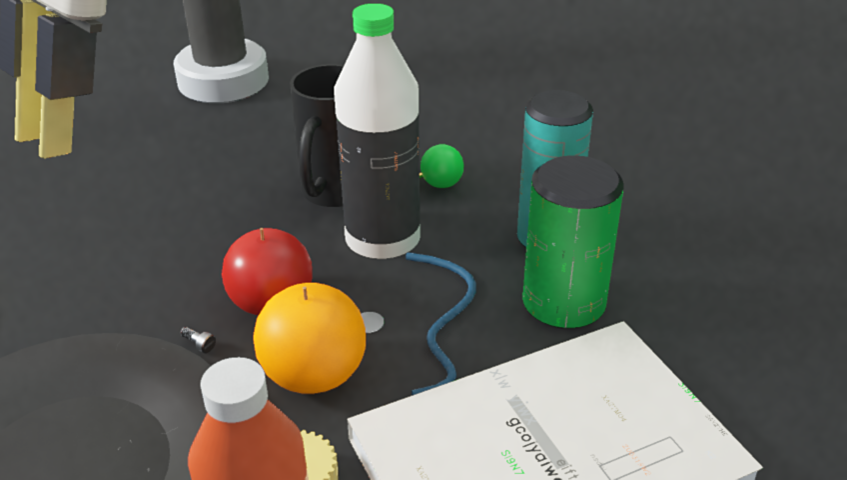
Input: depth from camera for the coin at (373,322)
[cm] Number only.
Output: 72.2
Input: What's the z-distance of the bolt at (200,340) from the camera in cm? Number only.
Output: 69.1
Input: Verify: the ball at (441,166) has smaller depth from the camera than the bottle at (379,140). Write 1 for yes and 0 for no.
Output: 0
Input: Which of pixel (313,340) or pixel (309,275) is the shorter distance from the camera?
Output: pixel (313,340)
